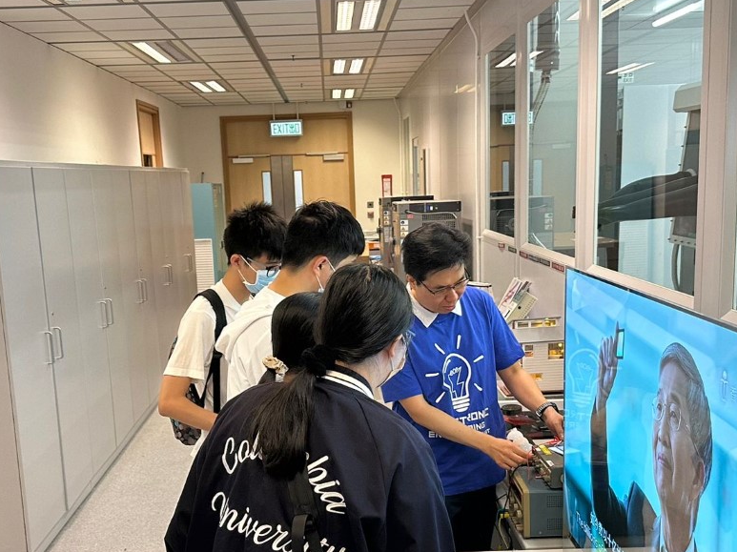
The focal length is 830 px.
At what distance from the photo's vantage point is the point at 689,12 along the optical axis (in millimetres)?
3525

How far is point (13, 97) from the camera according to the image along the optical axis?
5.97 meters

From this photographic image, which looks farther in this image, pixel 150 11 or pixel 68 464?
pixel 150 11

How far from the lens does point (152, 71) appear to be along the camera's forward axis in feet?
28.1

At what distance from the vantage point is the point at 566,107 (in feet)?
14.7

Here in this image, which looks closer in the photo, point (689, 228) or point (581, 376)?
point (581, 376)

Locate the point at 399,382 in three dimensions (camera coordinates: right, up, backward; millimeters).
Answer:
(84, -300, -2307)

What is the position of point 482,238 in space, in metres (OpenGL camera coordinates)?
(0.85, 0.26, -6.29)

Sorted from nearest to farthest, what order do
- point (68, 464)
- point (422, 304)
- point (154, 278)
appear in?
point (422, 304)
point (68, 464)
point (154, 278)

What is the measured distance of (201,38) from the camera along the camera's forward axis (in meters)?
6.77

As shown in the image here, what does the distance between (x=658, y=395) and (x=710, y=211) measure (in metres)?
1.12

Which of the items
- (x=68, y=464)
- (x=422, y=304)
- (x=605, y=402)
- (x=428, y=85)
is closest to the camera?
(x=605, y=402)

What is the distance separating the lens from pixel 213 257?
30.1 feet

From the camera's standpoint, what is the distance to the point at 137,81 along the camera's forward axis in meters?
9.53

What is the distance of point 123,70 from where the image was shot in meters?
8.49

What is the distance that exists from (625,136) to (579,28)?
0.52 meters

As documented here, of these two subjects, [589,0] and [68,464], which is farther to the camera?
[68,464]

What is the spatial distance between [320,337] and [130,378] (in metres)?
4.49

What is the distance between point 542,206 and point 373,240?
6.41m

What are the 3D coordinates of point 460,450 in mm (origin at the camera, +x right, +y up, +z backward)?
(266, -505, -2371)

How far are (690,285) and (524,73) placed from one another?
2.26 metres

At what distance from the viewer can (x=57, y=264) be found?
4214mm

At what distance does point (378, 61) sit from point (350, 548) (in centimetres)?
800
